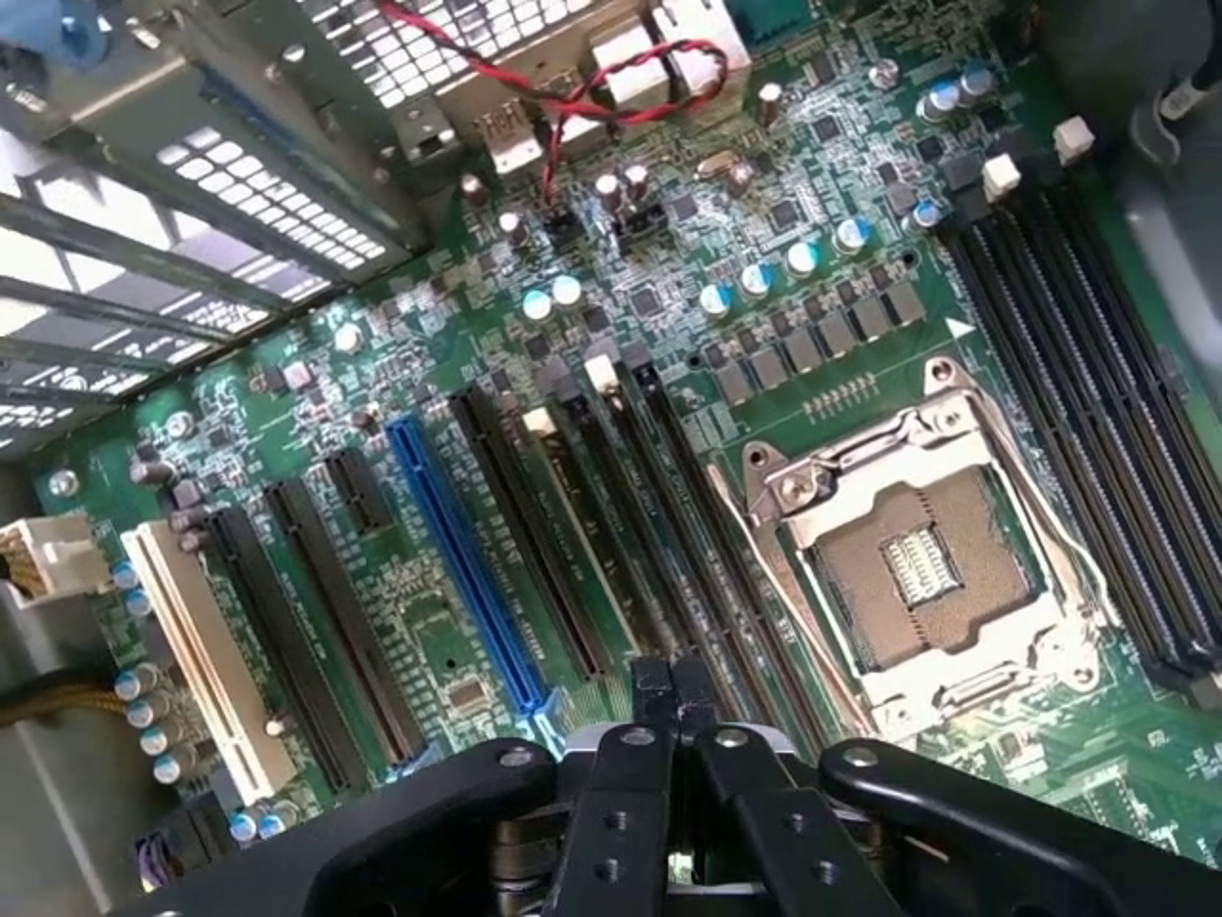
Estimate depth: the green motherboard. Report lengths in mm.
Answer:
218
